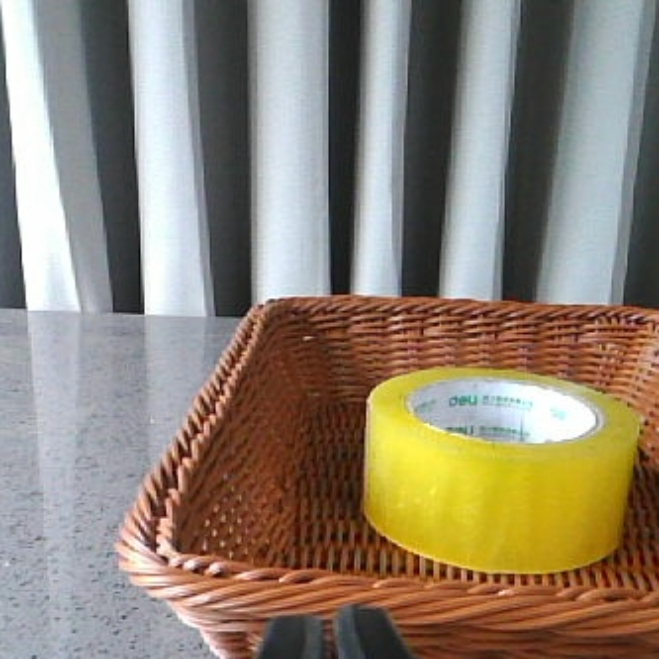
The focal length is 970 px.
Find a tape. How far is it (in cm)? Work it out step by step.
Position in the image: (499, 470)
Opposite edges: (366, 450), (628, 491)
Size in pixels = √((628 − 366)² + (491 − 450)²) = 265 px
Real size ≈ 10.6 cm
Depth = focal length × real size / size in pixels = 970 × 10.6 / 265 = 38.8 cm
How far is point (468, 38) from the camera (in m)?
0.702
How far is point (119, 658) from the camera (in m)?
0.339
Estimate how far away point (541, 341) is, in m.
0.547
